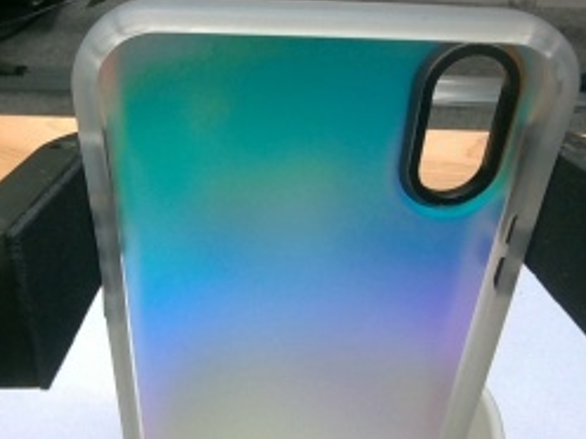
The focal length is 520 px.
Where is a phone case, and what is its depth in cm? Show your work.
Pixel: (308, 239)
Endpoints: (95, 223), (535, 223)
Size in the image = 535 − 95 = 440 px
True size ≈ 7.5 cm
Distance from the camera = focal length × true size / size in the image = 520 × 7.5 / 440 = 8.9 cm
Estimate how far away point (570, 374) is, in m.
0.237
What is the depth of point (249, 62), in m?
0.076
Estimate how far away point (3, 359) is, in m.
0.072
